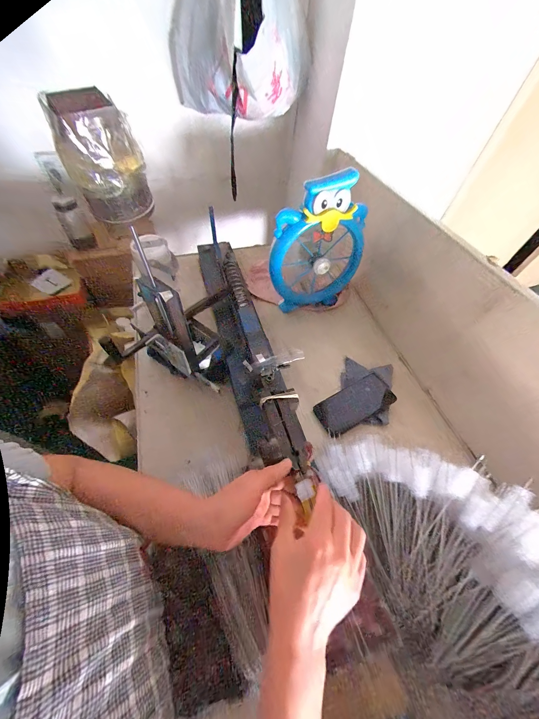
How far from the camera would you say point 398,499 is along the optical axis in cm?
39.3

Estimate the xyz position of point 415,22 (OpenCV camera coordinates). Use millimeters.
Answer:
(357, -826, 649)

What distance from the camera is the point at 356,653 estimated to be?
310 millimetres

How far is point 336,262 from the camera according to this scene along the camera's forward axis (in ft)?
2.27

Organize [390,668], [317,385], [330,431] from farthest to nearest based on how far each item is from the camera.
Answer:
[317,385], [330,431], [390,668]

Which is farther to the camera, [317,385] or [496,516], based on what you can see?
[317,385]

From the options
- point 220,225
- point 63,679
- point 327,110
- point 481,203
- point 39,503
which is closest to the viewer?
point 63,679

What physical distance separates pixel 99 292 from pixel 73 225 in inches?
13.20

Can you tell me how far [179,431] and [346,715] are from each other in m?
0.44

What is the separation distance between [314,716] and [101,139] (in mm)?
481

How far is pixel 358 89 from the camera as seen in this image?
673 mm

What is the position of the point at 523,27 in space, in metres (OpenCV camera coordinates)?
(0.774, -1.010, 0.808)

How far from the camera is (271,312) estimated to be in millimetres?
727

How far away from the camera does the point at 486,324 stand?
461 millimetres

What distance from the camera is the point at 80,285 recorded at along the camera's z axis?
3.679 feet

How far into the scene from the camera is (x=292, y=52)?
650 mm

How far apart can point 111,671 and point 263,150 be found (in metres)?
1.16

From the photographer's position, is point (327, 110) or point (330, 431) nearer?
point (330, 431)

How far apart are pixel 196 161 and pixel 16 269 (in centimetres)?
82.7

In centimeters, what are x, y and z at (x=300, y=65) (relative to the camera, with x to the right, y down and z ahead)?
(8.0, -76.9, 69.4)

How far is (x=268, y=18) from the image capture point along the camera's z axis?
53.6 cm

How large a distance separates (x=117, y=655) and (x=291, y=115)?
119.2cm

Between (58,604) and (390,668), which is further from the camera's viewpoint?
(390,668)
